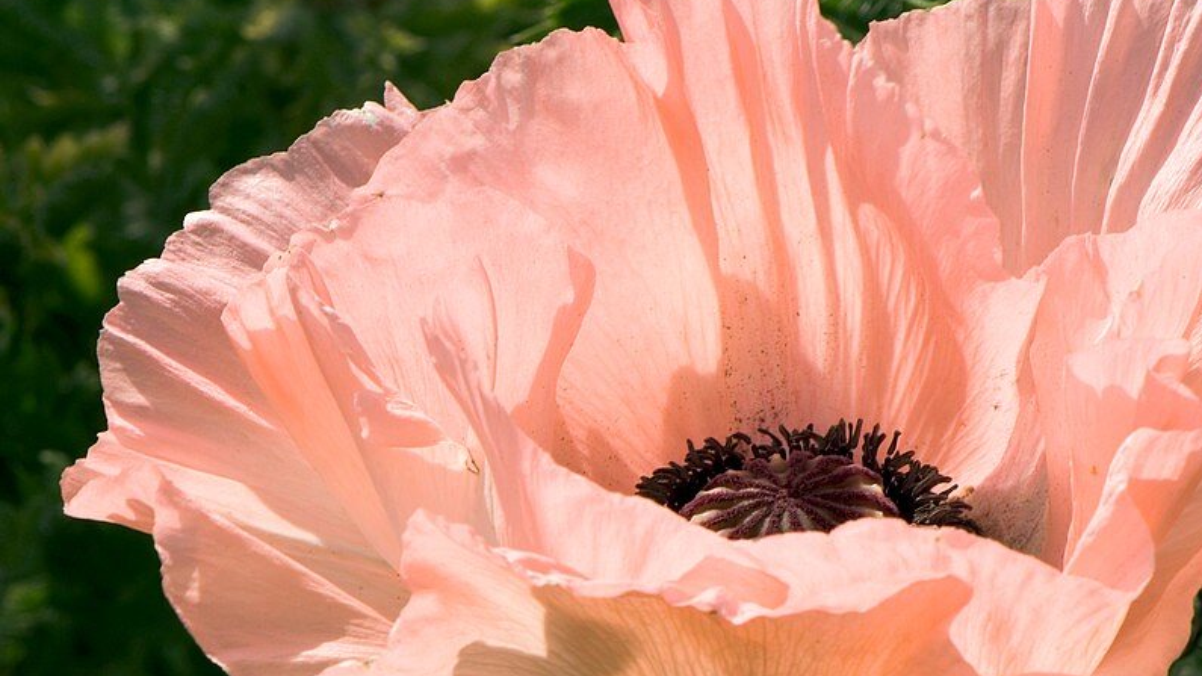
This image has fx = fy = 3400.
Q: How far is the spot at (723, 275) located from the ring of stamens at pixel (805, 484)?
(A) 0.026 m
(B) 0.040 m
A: A
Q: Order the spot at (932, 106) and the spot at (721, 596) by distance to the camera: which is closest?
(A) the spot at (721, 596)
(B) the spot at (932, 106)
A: A
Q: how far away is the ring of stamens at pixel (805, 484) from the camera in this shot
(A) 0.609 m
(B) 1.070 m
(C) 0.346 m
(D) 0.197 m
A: C
